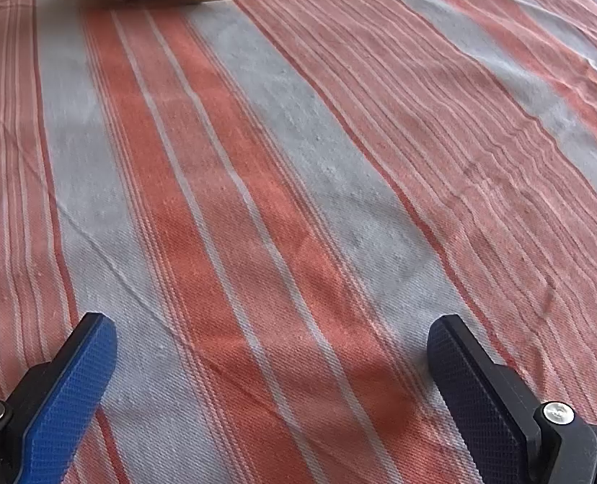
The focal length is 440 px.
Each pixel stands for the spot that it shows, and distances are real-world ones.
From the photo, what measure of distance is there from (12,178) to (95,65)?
0.228 feet

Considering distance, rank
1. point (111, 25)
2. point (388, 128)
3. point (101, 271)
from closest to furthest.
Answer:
1. point (101, 271)
2. point (388, 128)
3. point (111, 25)

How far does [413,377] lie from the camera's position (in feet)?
0.38

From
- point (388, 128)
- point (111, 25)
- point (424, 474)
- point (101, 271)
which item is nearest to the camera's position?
point (424, 474)

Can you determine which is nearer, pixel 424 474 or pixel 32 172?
pixel 424 474

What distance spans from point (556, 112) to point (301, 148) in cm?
12.2

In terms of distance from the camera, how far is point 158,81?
0.17 m

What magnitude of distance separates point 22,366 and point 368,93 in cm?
15.9

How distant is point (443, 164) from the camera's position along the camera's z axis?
0.504ft

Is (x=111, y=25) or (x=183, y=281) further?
(x=111, y=25)

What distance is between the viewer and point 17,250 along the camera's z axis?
0.13 metres

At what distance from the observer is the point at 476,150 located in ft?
0.52

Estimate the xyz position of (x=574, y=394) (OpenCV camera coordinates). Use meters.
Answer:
(0.084, 0.048, 0.111)

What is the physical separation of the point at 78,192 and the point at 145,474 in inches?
3.79

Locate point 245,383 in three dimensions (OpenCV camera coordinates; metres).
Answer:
(-0.013, 0.037, 0.113)

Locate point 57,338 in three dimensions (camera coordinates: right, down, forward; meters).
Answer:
(-0.070, 0.030, 0.114)

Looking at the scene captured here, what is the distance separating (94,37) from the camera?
190 millimetres

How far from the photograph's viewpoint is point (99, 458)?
0.10 m

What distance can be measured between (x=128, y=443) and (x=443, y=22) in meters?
0.23

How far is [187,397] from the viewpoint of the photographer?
110mm

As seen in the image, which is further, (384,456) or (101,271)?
(101,271)

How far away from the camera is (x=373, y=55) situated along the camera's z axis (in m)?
0.18

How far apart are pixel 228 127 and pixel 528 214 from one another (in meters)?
0.11
